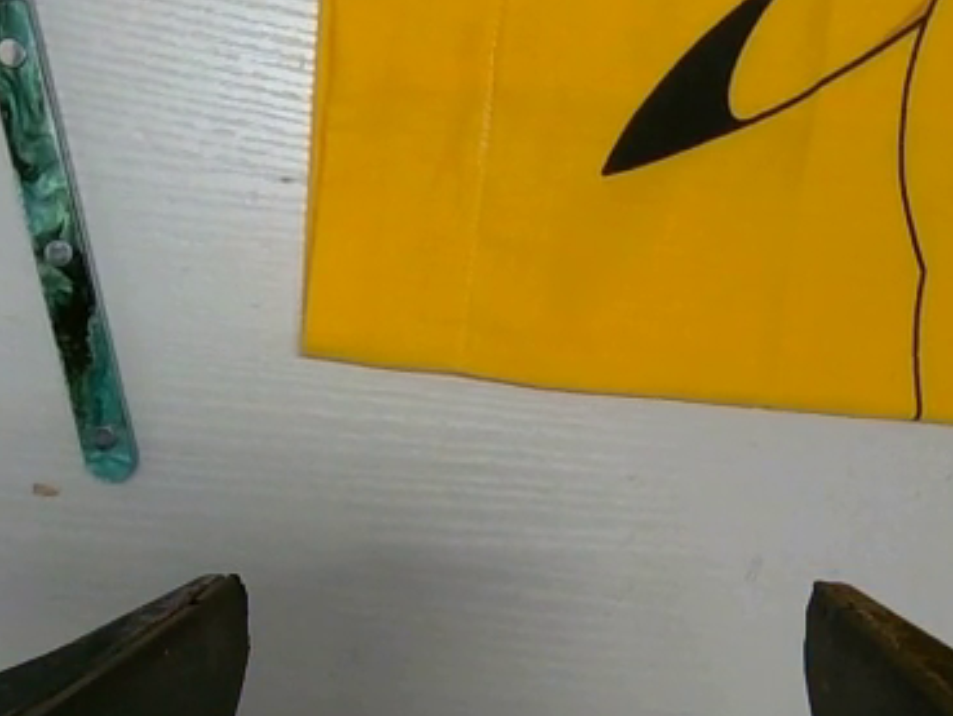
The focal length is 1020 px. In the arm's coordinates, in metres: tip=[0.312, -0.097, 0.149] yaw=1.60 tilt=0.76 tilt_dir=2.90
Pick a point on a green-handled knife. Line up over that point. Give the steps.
Green-handled knife: pixel (47, 249)
Spot straight below the gripper: (417, 473)
Offset right in the picture ≈ -0.090 m
Offset up in the picture ≈ 0.059 m
Picture right, in the arm's axes = (cos(yaw), sin(yaw)) = (cos(1.60), sin(1.60)) = (-0.029, 1.000)
Picture up, in the arm's axes = (-sin(yaw), cos(yaw)) = (-1.000, -0.029)
Move = offset right × picture right + offset up × picture up = -0.090 × (-0.029, 1.000) + 0.059 × (-1.000, -0.029) = (-0.056, -0.092) m
Target = tip + move = (0.312, -0.097) + (-0.056, -0.092) = (0.256, -0.189) m
Distance to move = √((-0.056)² + (-0.092)²) = 0.108 m
Lined up to begin with (within 0.02 m)? 0.108 ≥ 0.02, so no
